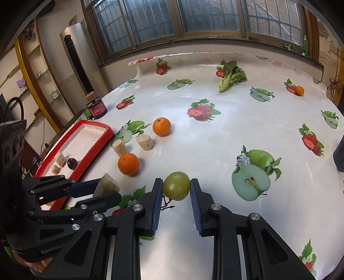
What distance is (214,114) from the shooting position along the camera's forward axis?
26.9 cm

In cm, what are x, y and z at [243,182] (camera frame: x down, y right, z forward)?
(4.8, 9.4, 16.2)

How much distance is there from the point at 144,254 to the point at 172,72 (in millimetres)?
581

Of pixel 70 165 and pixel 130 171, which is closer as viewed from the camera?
pixel 130 171

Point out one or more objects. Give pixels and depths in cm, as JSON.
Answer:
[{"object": "round green fruit", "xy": [177, 189], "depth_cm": 11.2}]

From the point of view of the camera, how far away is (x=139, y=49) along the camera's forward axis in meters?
1.222

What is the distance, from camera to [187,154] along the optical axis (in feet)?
0.703

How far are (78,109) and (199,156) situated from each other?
7.569 ft

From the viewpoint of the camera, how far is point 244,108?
26.4 centimetres

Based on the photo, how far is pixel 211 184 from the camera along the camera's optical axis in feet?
0.567

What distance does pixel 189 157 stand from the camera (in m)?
0.210

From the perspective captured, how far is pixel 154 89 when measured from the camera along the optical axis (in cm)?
42.9

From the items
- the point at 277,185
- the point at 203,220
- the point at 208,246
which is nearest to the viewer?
the point at 203,220

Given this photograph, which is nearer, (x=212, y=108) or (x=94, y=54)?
(x=212, y=108)

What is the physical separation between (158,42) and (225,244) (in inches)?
65.47

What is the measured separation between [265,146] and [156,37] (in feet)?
5.423

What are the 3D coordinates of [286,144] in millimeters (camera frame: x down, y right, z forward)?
(-7, 203, 180)

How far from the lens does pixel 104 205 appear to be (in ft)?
0.373
